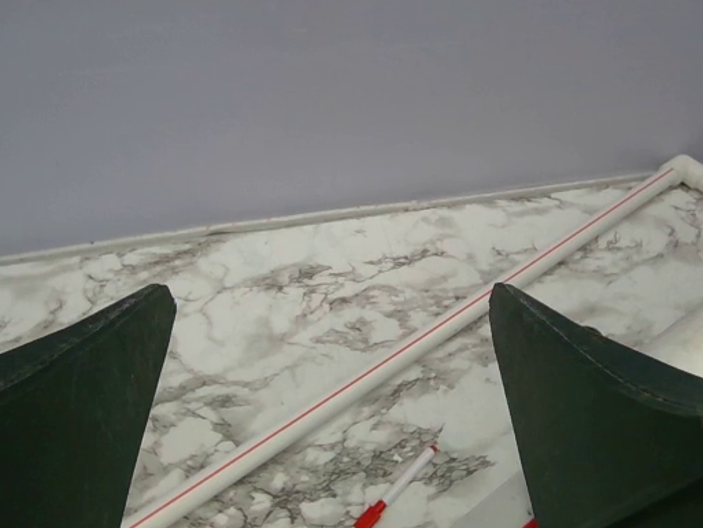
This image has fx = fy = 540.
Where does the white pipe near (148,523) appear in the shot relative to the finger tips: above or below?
The white pipe near (148,523) appears below the finger tips in the shot.
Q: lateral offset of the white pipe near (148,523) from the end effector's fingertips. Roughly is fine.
Roughly 166 mm left for the white pipe near (148,523).
